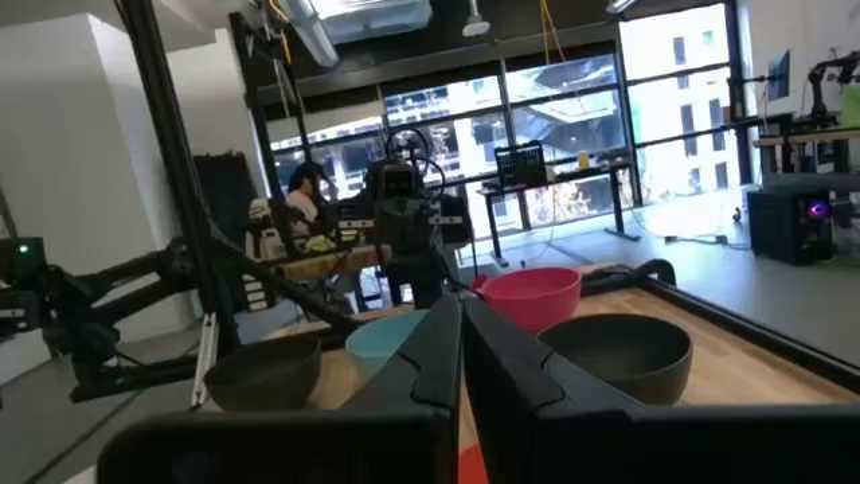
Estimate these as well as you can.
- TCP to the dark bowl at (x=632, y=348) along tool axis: 30 cm
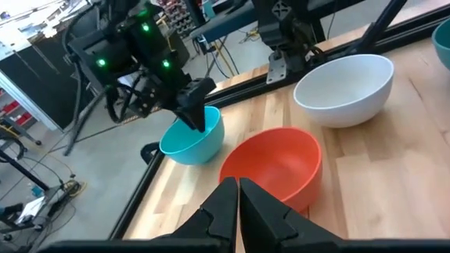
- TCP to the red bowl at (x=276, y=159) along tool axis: 29 cm
